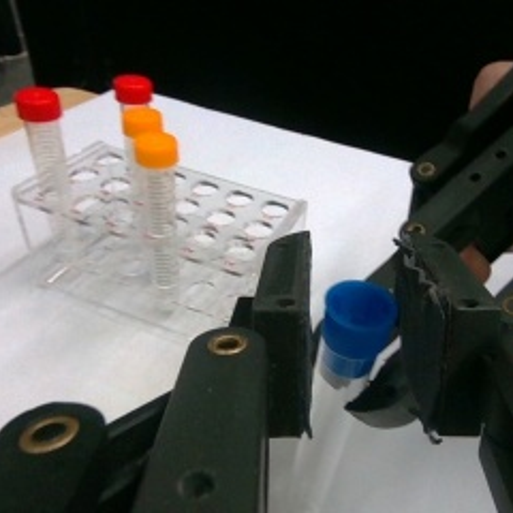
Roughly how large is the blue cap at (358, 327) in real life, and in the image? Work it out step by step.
True size ≈ 2.5 cm
Opposite edges: (356, 380), (361, 280)
Size in pixels = sqrt((361 - 356)^2 + (380 - 280)^2) = 100 px
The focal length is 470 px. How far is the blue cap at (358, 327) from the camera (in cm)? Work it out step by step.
Depth = focal length * true size / size in pixels = 470 * 2.5 / 100 = 11.8 cm
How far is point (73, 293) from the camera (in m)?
0.301
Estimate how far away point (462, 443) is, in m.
0.252
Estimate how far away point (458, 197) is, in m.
0.138
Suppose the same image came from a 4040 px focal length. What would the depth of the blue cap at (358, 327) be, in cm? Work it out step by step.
Depth = focal length * true size / size in pixels = 4040 * 2.5 / 100 = 101.0 cm
